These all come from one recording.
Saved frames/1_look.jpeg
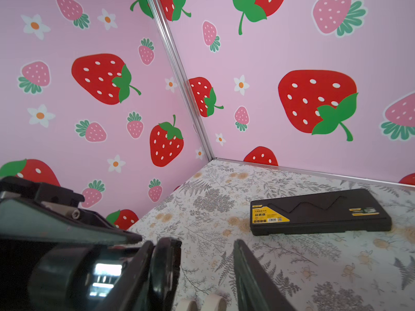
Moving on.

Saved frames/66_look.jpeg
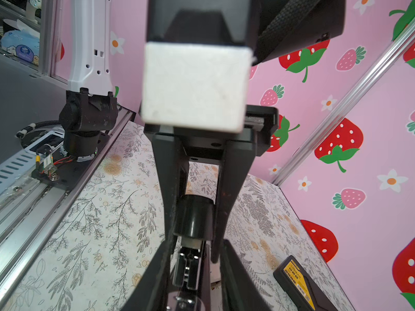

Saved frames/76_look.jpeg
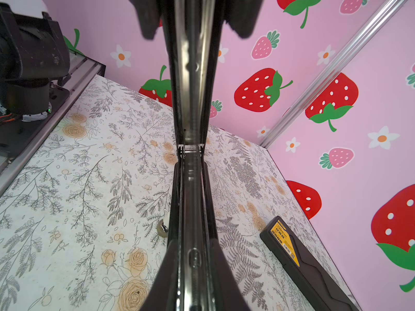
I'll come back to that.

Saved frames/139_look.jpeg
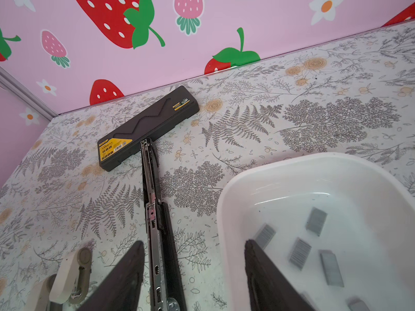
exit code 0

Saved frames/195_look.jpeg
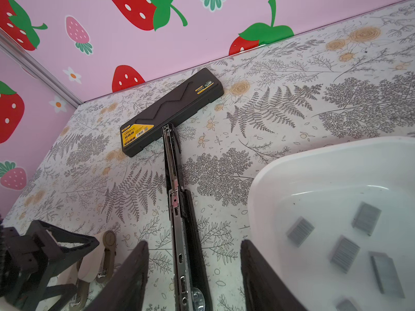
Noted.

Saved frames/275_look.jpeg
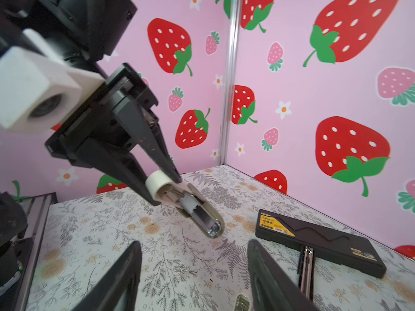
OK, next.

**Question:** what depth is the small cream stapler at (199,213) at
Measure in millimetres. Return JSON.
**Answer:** {"answer_mm": 192}

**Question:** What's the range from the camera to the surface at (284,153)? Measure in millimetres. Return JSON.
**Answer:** {"answer_mm": 698}

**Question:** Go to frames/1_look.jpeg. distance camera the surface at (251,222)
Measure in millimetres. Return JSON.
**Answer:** {"answer_mm": 428}

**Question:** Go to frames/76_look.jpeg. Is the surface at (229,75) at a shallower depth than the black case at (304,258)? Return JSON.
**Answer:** {"answer": false}

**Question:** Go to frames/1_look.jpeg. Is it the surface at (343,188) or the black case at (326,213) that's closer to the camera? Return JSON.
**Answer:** {"answer": "black case at (326,213)"}

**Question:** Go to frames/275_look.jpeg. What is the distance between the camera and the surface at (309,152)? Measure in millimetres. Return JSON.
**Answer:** {"answer_mm": 626}

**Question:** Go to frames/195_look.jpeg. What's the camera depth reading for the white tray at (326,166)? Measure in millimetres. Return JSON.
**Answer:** {"answer_mm": 185}

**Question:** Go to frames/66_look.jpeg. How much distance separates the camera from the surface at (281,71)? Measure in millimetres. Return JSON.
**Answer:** {"answer_mm": 648}

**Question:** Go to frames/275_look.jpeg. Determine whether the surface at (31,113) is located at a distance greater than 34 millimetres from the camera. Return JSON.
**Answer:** {"answer": true}

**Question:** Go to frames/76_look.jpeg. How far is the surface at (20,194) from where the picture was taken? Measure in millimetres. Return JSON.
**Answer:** {"answer_mm": 214}

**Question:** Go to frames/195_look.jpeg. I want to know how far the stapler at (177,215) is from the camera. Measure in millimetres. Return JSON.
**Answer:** {"answer_mm": 239}

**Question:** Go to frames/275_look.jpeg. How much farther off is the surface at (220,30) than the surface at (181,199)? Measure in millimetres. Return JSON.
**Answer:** {"answer_mm": 575}

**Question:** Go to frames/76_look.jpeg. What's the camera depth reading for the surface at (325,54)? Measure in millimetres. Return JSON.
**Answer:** {"answer_mm": 655}

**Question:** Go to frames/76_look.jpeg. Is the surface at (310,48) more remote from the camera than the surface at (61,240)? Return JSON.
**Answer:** {"answer": true}

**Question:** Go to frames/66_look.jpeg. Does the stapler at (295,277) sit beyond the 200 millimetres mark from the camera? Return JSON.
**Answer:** {"answer": true}

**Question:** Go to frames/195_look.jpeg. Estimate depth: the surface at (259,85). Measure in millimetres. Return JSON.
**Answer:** {"answer_mm": 345}

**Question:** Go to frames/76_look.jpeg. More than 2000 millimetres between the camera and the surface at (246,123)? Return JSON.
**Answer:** {"answer": false}

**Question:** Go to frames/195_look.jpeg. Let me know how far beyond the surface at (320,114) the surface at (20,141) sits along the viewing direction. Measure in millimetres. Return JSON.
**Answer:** {"answer_mm": 258}

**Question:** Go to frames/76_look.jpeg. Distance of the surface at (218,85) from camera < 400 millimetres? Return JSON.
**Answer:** {"answer": false}

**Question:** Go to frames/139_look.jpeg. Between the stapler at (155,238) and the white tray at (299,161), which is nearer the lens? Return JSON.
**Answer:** {"answer": "white tray"}

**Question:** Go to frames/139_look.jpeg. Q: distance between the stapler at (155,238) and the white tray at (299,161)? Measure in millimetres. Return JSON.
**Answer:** {"answer_mm": 201}

